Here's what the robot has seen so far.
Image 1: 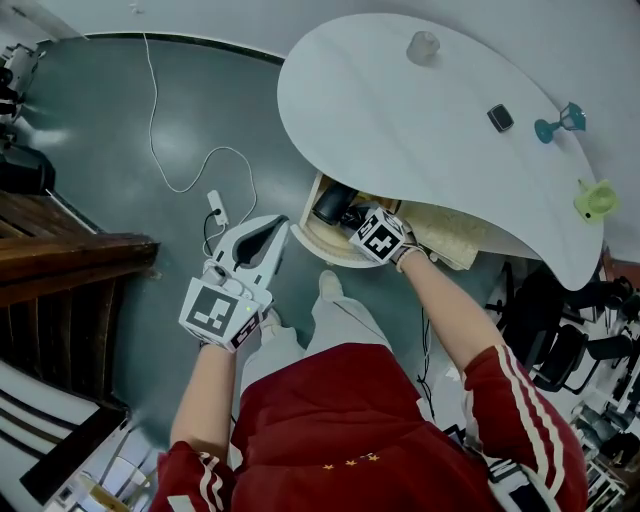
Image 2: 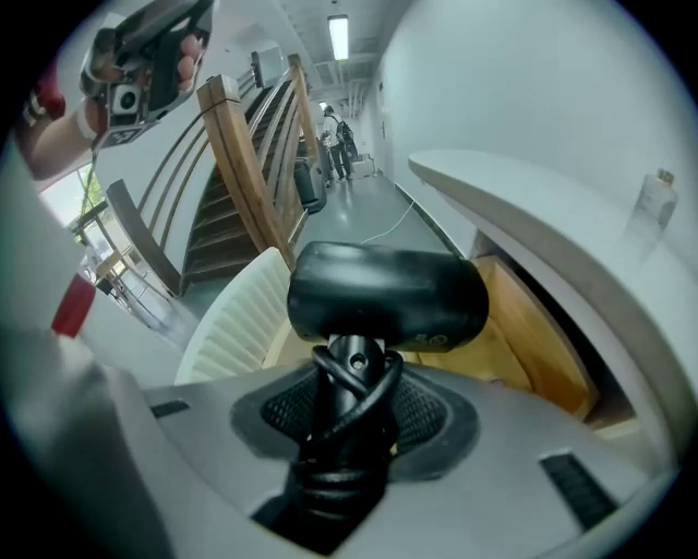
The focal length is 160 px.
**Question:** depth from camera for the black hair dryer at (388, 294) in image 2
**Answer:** 87 mm

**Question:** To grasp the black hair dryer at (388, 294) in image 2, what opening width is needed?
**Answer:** 58 mm

